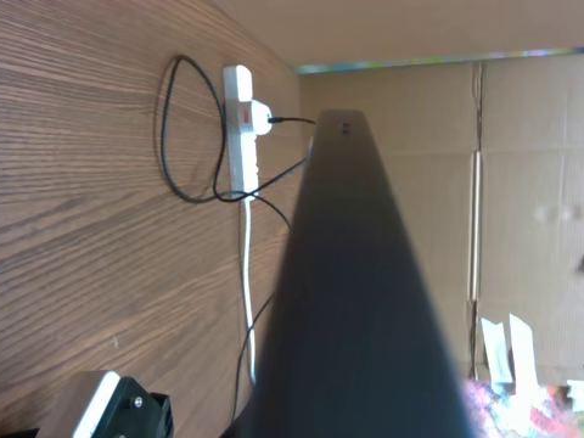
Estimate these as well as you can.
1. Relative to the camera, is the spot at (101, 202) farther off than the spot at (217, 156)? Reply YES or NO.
NO.
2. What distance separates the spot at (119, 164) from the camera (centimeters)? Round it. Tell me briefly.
Maybe 39 centimeters.
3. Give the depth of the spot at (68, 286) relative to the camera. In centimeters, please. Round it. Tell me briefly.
Roughly 33 centimeters from the viewpoint.
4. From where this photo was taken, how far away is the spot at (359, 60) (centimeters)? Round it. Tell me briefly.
Close to 93 centimeters.
